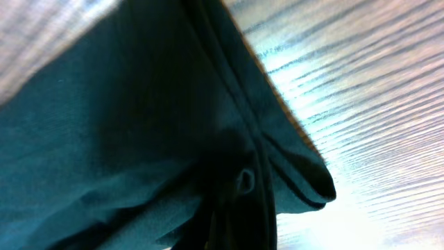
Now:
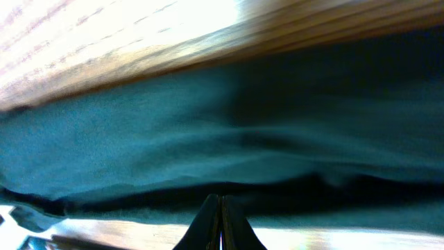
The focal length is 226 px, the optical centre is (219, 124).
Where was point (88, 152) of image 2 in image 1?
out of view
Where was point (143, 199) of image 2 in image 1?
out of view
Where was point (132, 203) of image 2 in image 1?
out of view
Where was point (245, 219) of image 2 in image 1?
on the gripper
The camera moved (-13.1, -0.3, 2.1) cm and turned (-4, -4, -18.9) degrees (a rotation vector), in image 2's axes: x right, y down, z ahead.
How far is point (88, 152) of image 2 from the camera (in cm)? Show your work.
Match in image 1: out of view, so can't triangulate
Depth by eye ≈ 17.6 cm
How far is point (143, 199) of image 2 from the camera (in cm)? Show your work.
Match in image 1: out of view, so can't triangulate
Depth by eye ≈ 20.8 cm
